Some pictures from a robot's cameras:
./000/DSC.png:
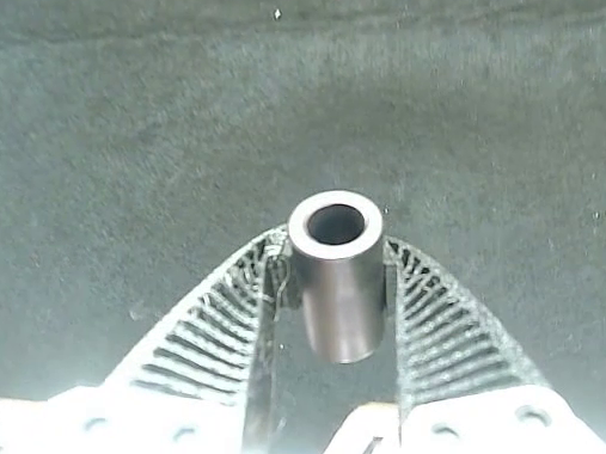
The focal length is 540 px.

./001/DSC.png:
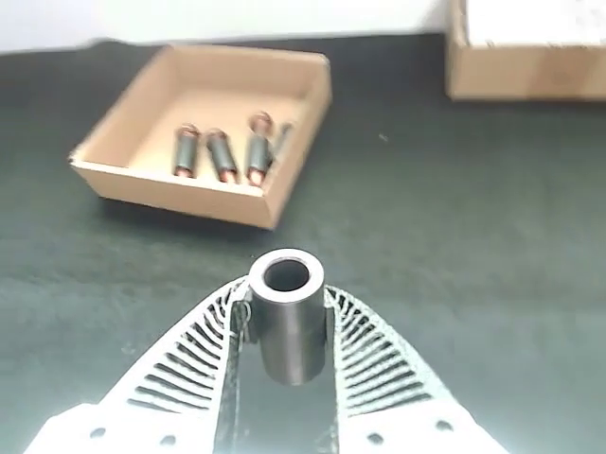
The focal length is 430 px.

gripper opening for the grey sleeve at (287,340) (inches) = 0.8
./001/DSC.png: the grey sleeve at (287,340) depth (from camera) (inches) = 4.7
